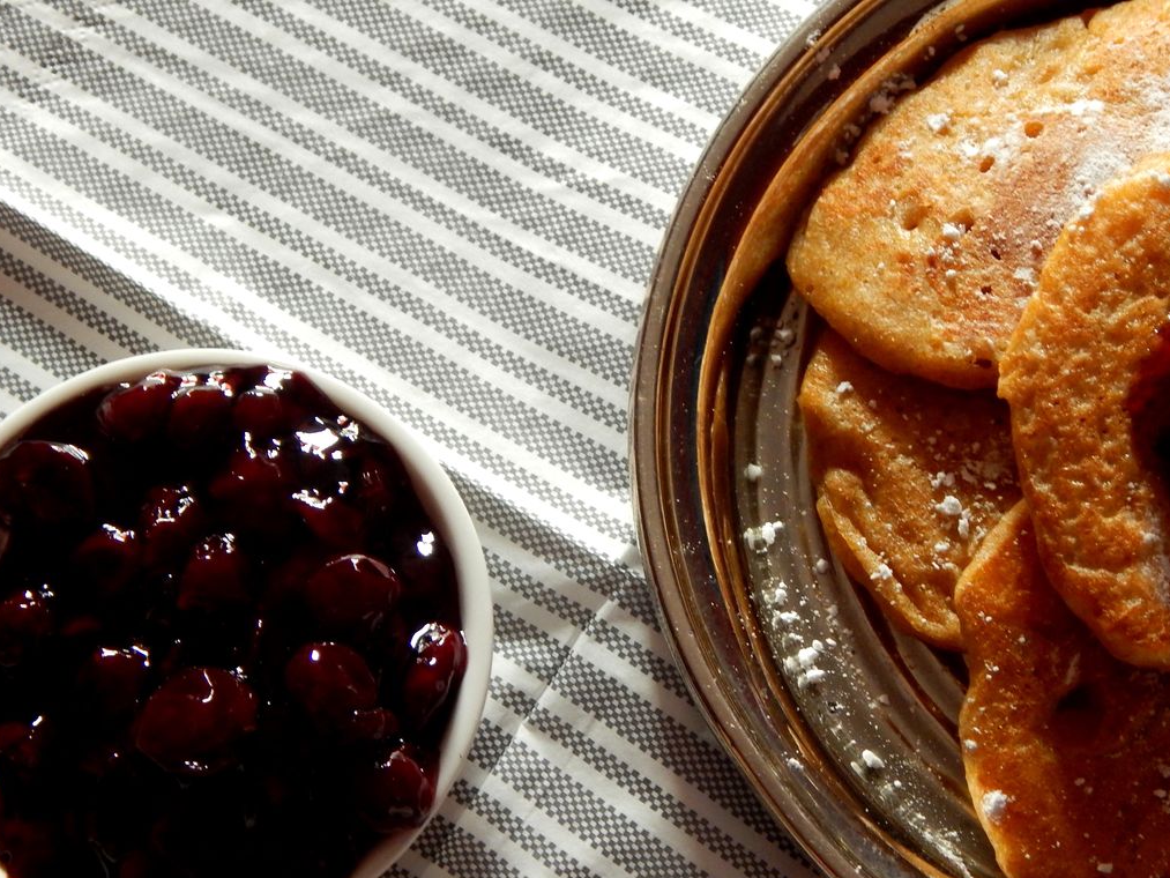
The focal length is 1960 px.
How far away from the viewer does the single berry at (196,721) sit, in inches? 11.6 inches
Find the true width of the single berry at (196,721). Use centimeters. 1.6 centimeters
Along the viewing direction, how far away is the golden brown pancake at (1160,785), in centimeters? 32.2 centimeters
